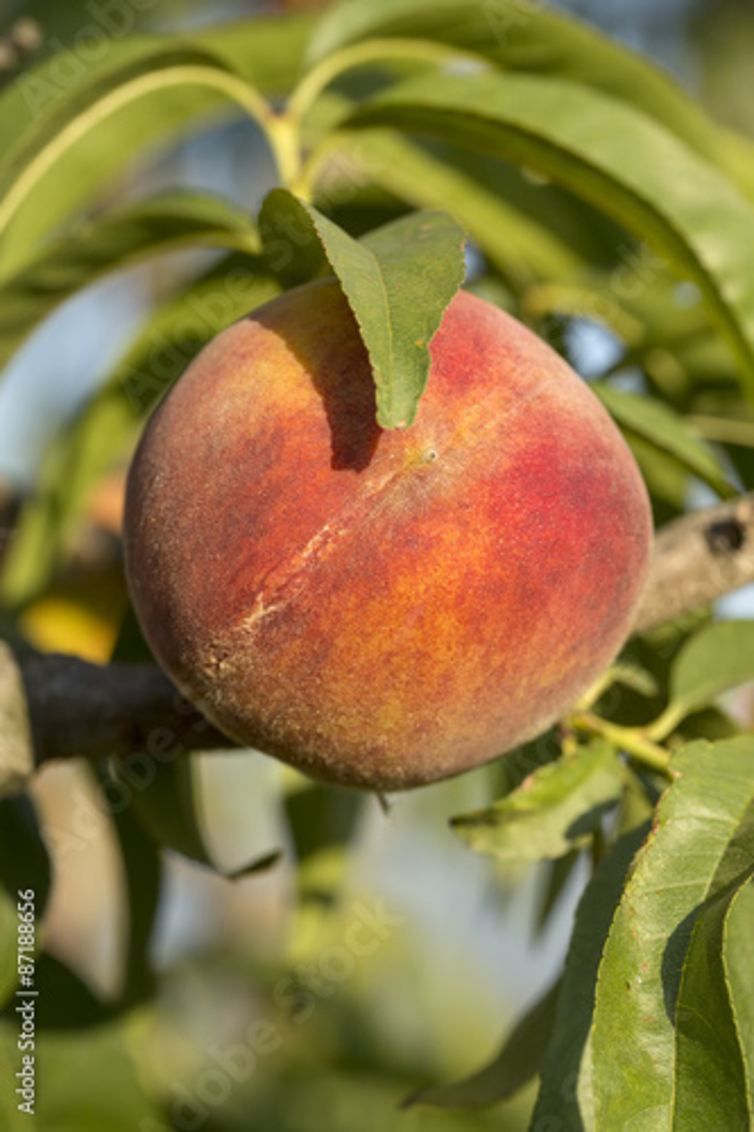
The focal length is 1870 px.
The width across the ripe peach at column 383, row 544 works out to 7 centimeters.
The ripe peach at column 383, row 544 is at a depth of 25 centimeters.
